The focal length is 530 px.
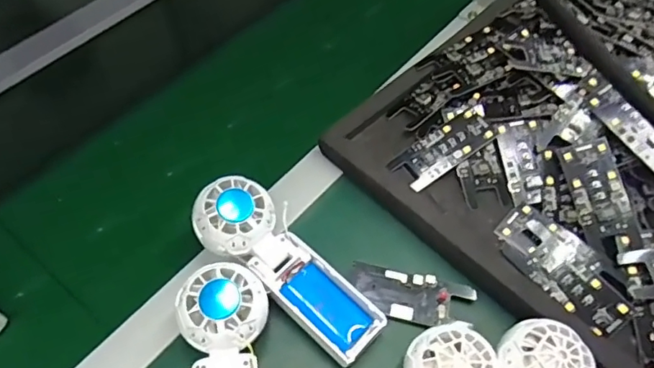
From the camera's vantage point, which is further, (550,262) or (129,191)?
(129,191)

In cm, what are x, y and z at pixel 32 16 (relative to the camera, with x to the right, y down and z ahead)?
(-59.4, -33.7, 106.5)

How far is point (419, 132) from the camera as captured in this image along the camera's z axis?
496 mm

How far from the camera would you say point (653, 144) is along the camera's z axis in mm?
437

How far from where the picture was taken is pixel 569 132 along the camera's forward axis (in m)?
0.47

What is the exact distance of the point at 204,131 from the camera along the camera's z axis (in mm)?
520

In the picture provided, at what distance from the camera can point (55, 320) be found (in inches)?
16.50

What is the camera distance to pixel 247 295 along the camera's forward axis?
0.37 m

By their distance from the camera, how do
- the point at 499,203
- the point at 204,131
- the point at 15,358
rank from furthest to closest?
the point at 204,131, the point at 499,203, the point at 15,358

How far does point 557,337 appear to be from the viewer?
354mm

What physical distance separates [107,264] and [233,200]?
137 millimetres

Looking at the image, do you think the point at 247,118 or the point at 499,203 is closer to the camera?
the point at 499,203

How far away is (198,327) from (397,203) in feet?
0.63

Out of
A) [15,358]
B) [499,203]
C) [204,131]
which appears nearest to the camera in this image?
[15,358]

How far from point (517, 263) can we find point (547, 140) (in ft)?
0.39

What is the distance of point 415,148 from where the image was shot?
48.4 cm

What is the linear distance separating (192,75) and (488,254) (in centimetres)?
33.2

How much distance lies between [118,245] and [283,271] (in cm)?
15.9

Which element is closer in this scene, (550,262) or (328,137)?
(550,262)

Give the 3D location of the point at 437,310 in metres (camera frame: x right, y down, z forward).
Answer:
(0.086, 0.099, 0.412)

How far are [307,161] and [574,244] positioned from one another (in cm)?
24.3

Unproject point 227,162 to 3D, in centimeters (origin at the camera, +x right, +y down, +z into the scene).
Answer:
(-9.9, -2.1, 52.2)

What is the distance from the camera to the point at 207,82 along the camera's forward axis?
53.5 cm
